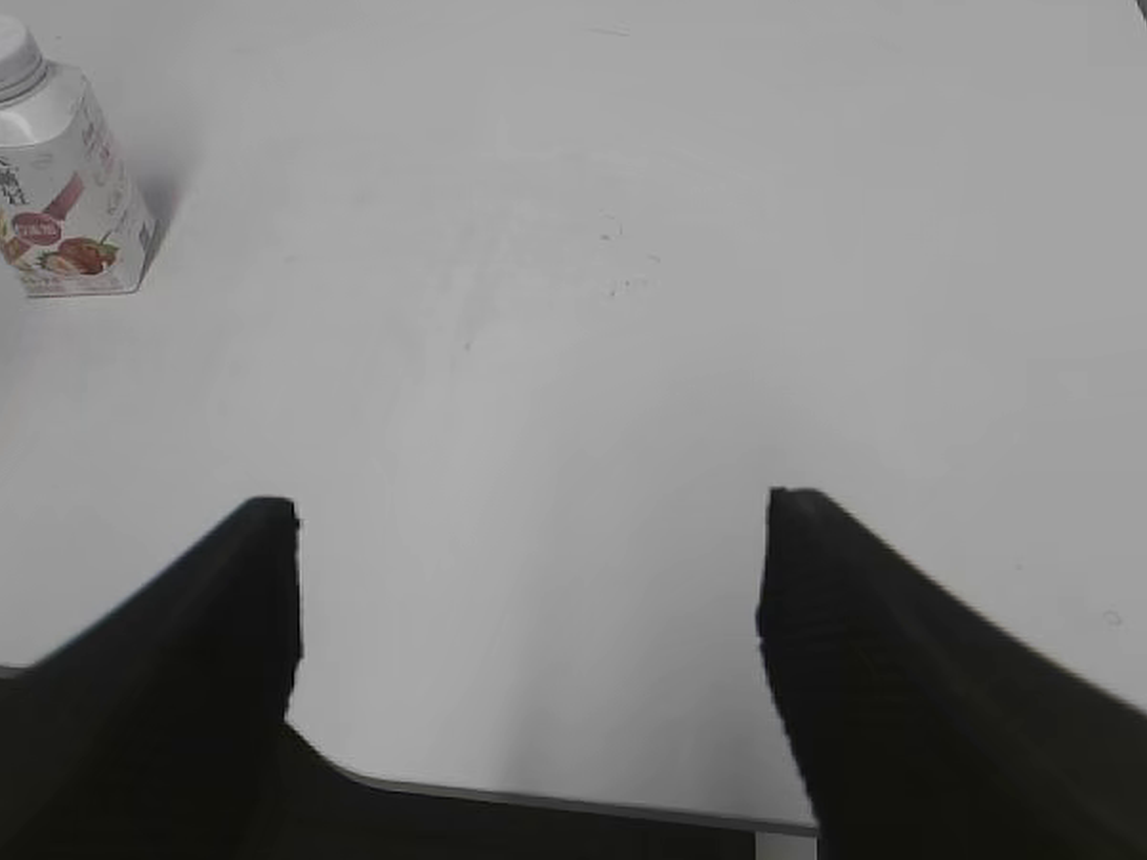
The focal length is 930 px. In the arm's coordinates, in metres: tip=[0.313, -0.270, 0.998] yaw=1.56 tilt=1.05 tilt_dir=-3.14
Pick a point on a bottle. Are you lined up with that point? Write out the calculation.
Bottle: pixel (48, 172)
Spot straight below the gripper: (538, 849)
Gap right in the picture ≈ -0.192 m
Gap up in the picture ≈ 0.238 m
Picture right, in the arm's axes = (cos(yaw), sin(yaw)) = (cos(1.56), sin(1.56)) = (0.011, 1.000)
Picture up, in the arm's axes = (-sin(yaw), cos(yaw)) = (-1.000, 0.011)
Move = gap right · picture right + gap up · picture up = -0.192 · (0.011, 1.000) + 0.238 · (-1.000, 0.011) = (-0.240, -0.189) m
Goal = tip + move = (0.313, -0.270) + (-0.240, -0.189) = (0.073, -0.459) m
Length of the move = √((-0.240)² + (-0.189)²) = 0.305 m
Lined up (within 0.02 m)? 0.305 ≥ 0.02, so no
